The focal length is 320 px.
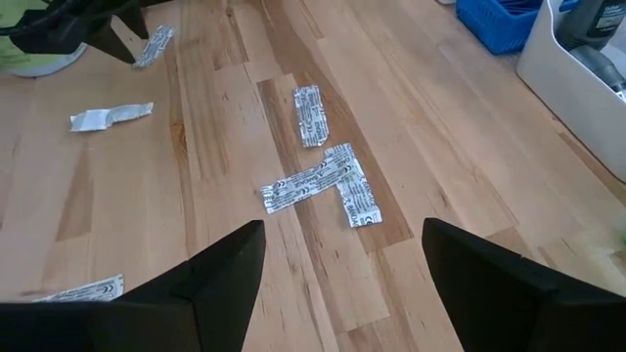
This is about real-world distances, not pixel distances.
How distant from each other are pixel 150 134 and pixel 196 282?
0.325m

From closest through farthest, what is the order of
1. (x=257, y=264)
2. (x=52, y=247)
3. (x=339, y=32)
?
(x=257, y=264), (x=52, y=247), (x=339, y=32)

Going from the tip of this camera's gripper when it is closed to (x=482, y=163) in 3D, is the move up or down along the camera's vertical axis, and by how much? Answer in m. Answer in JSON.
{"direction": "up", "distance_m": 0.030}

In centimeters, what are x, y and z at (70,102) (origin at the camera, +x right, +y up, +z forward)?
(-29.5, 8.7, 37.2)

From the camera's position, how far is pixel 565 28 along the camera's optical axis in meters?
0.316

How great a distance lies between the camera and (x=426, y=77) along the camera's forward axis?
0.359 meters

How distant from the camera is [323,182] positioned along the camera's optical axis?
0.971ft

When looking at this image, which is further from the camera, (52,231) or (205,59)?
(205,59)

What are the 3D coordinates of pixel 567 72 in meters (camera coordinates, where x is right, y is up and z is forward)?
(0.230, 0.095, 0.290)

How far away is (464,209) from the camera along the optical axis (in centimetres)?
27.6

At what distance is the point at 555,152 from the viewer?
0.982 feet

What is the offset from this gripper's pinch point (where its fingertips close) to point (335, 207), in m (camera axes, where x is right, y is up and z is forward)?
(0.005, -0.010, 0.174)

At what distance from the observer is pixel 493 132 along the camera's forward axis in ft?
1.036

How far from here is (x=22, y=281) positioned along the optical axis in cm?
26.5

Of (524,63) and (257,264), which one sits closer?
(257,264)

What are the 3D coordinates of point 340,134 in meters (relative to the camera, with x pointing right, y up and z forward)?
(0.022, 0.042, 0.325)

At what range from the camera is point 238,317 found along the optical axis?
0.080m

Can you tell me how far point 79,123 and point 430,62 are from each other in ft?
1.318

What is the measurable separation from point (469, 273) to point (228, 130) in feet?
0.979

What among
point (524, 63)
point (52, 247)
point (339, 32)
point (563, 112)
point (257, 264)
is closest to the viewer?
point (257, 264)

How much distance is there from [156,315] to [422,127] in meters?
0.314

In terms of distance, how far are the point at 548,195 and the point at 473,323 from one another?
25.9 cm

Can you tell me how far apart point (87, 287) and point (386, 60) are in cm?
37.6

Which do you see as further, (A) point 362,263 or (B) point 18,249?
(B) point 18,249

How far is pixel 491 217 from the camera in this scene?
0.887 feet

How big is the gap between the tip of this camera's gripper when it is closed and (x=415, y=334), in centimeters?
16.5

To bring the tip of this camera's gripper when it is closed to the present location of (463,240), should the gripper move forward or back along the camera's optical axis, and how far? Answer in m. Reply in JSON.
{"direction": "back", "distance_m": 0.024}
